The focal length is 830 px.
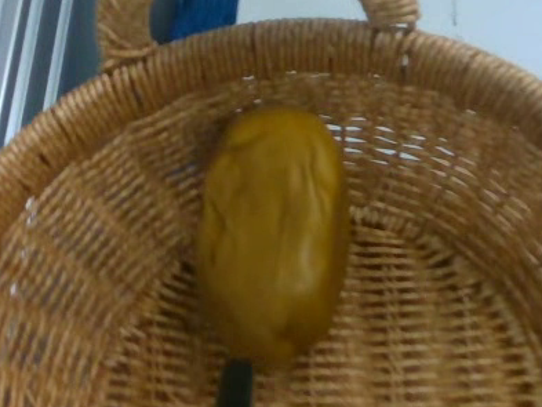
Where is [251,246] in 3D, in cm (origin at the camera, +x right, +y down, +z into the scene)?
(-0.6, 1.4, 27.3)

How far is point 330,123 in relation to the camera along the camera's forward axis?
0.993 ft

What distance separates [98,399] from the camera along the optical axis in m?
0.329

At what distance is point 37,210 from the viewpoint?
0.988 feet

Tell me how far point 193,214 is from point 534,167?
131 mm

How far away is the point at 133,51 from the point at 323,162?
0.072 meters

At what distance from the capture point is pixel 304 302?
0.886 ft

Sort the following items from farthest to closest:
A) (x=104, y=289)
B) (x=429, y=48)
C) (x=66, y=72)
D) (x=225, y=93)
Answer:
(x=66, y=72) > (x=104, y=289) > (x=225, y=93) > (x=429, y=48)

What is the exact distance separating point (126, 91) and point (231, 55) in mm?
38

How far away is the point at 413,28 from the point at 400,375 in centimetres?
13.0

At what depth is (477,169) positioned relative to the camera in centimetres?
29.2

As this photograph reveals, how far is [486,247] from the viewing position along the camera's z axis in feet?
1.008

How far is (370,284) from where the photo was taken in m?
0.325

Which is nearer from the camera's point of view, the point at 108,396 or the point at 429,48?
the point at 429,48

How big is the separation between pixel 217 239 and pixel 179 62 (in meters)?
0.061

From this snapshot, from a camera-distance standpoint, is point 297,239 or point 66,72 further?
point 66,72

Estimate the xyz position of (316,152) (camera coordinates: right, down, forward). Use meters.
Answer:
(0.015, -0.017, 0.278)

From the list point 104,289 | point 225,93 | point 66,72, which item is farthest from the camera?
point 66,72

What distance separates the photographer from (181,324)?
0.337 metres

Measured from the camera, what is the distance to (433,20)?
0.368 meters

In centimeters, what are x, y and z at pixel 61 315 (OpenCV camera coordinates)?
(-7.9, 4.3, 31.9)

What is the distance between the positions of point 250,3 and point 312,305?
0.178 metres

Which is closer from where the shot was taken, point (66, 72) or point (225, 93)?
point (225, 93)
